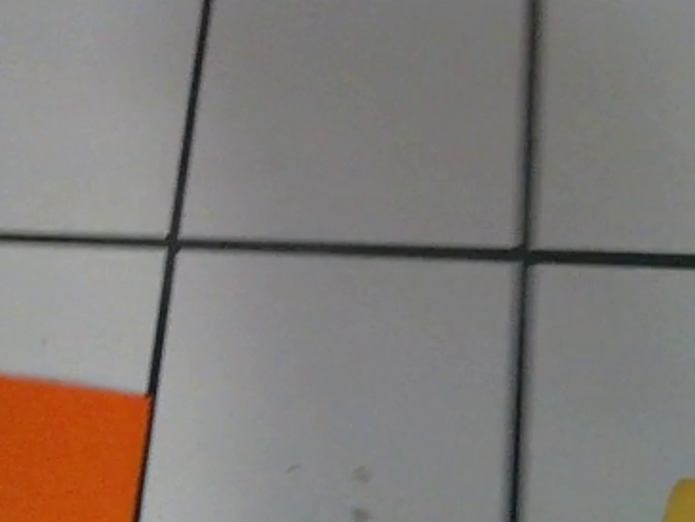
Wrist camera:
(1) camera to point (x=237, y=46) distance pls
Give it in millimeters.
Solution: 230 millimeters
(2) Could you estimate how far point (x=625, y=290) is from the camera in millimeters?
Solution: 189 millimeters
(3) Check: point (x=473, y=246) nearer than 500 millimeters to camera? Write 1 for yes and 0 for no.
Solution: 1
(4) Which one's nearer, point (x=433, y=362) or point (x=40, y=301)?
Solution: point (x=433, y=362)
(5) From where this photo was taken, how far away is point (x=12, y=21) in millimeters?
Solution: 255 millimeters
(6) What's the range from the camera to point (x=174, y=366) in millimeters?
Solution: 212 millimeters
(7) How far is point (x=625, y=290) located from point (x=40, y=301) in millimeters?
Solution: 167 millimeters
